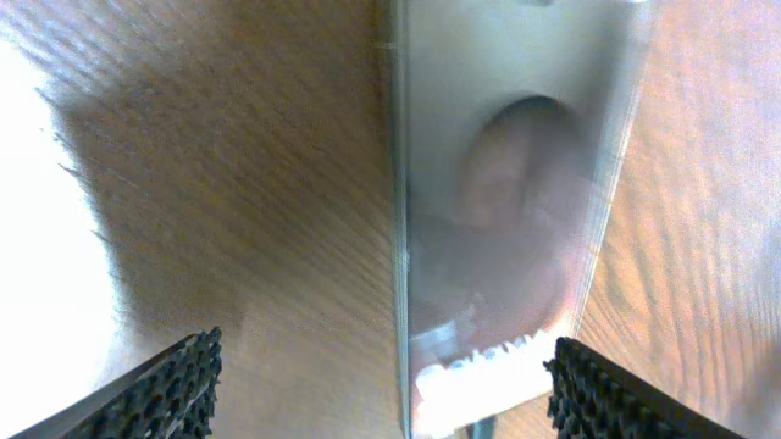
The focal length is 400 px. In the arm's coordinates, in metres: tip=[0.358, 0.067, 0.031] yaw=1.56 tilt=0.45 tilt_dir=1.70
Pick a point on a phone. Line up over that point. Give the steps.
Phone: at (514, 71)
Where the gripper would land: (336, 279)
Gap right in the image ≈ 0.057 m
Gap up in the image ≈ 0.064 m
Image right, in the arm's axes = (cos(yaw), sin(yaw)) = (cos(1.56), sin(1.56)) = (0.011, 1.000)
Image up, in the arm's axes = (-sin(yaw), cos(yaw)) = (-1.000, 0.011)
Move = gap right × image right + gap up × image up = 0.057 × (0.011, 1.000) + 0.064 × (-1.000, 0.011) = (-0.063, 0.058) m
New position = tip + move = (0.358, 0.067) + (-0.063, 0.058) = (0.295, 0.125) m
Length of the move = √((-0.063)² + 0.058²) = 0.086 m
Lined up to begin with (within 0.02 m)? 0.086 ≥ 0.02, so no
